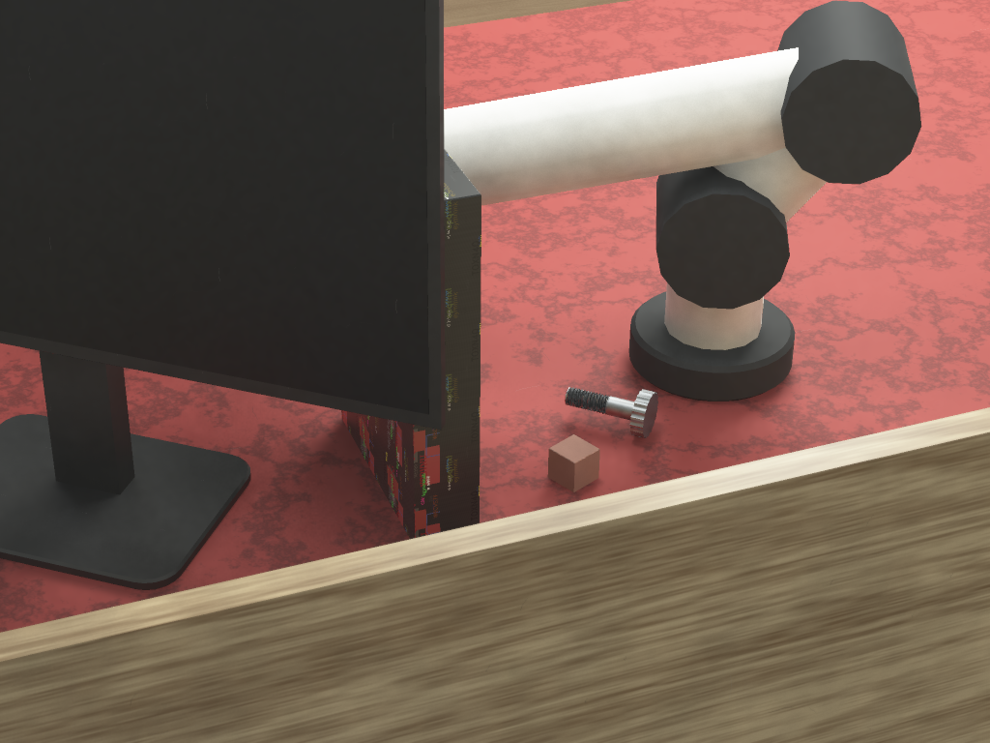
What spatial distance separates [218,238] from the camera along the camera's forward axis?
1398 mm

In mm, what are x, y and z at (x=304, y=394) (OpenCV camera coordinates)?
(-135, 16, 1445)

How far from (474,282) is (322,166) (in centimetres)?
14.9

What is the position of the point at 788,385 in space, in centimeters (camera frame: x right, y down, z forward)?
(24.7, 1.2, 172.5)

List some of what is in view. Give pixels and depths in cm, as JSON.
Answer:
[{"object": "bolt", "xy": [619, 407], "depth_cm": 165.1}]

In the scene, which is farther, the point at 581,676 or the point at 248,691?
the point at 581,676

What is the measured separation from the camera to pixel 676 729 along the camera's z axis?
3.598 feet

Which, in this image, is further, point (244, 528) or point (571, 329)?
point (571, 329)

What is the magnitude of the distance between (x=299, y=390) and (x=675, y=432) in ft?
1.184

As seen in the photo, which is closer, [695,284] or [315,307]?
[315,307]

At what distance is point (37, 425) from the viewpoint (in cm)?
164.6

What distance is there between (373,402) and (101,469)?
0.258m

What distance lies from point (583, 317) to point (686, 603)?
0.782m

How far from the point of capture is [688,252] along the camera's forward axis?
163.8cm

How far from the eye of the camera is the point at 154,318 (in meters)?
1.453

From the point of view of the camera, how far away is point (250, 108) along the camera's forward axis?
1.335 m

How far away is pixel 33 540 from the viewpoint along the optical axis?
1.518 metres

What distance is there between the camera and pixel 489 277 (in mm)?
1873
